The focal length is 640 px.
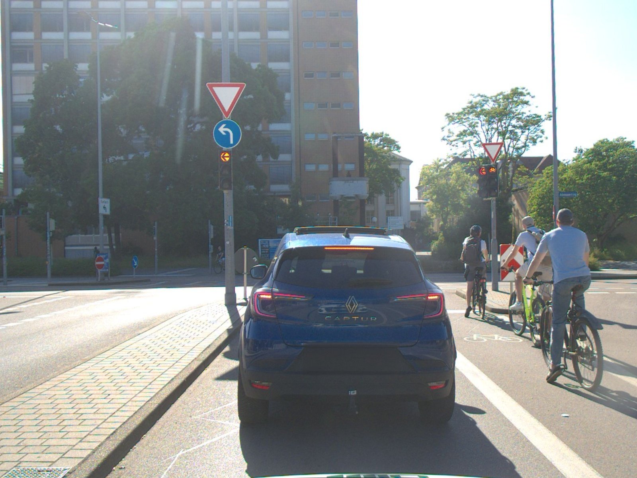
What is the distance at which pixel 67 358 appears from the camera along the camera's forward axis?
8.52 metres

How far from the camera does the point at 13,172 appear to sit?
79165mm

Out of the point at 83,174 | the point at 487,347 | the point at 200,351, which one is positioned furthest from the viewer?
the point at 83,174

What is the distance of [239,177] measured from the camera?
53903 millimetres

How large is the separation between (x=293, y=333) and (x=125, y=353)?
386 centimetres

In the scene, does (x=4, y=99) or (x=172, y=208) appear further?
(x=4, y=99)

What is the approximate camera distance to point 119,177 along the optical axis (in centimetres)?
4869

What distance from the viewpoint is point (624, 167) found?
1647 inches

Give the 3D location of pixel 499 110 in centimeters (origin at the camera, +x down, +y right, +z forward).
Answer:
(-1248, 1842, 6471)

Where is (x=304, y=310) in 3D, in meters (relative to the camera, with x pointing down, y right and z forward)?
(0.52, -0.11, 4.92)

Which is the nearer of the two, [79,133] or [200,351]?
[200,351]

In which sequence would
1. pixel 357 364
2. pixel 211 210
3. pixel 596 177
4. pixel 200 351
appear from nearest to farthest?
pixel 357 364
pixel 200 351
pixel 596 177
pixel 211 210

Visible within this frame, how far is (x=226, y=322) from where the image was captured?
1086cm

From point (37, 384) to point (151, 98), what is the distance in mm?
46529

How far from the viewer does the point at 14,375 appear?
7461 millimetres

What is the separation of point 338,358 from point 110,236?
2176 inches

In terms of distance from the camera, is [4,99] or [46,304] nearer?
[46,304]

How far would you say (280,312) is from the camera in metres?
4.94

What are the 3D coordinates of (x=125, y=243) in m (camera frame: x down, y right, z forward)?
(0.42, -19.74, 66.64)

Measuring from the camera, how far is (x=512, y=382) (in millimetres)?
6911

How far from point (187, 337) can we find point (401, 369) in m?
5.05

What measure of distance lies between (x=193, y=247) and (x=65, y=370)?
50476 mm

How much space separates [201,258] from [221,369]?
4870 cm
